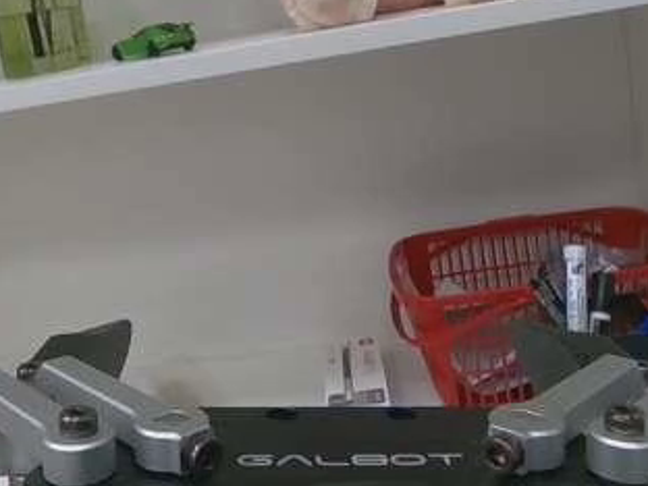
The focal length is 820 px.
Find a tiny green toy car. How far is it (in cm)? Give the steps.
Pixel: (160, 38)
Opposite edges: (113, 49), (195, 32)
Size in the image = sqrt((195 - 113)**2 + (49 - 32)**2) = 84 px
Actual size ~ 7.0 cm
Distance = focal length * actual size / size in the image = 820 * 7.0 / 84 = 68.3 cm
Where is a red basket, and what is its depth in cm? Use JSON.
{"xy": [489, 262], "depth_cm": 82.2}
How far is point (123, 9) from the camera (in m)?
0.83
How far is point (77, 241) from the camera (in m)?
0.88
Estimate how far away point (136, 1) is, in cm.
82.2
